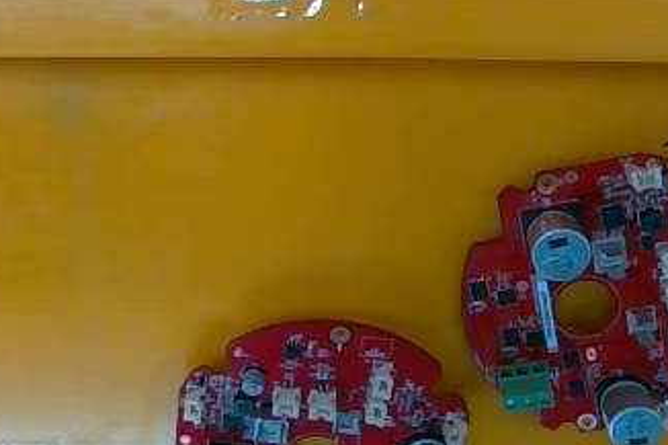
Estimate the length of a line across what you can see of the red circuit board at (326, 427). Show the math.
Real size: about 9.1 cm
Edge pixels: (177, 427), (466, 427)
Size in pixels = 466 - 177 = 289 px
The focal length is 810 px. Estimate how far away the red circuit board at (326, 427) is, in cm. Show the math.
Depth = focal length * real size / size in pixels = 810 * 9.1 / 289 = 25.5 cm
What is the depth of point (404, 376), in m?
0.247
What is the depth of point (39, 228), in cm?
24.3
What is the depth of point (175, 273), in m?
0.249
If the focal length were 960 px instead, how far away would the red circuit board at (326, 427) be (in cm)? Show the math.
Depth = focal length * real size / size in pixels = 960 * 9.1 / 289 = 30.2 cm
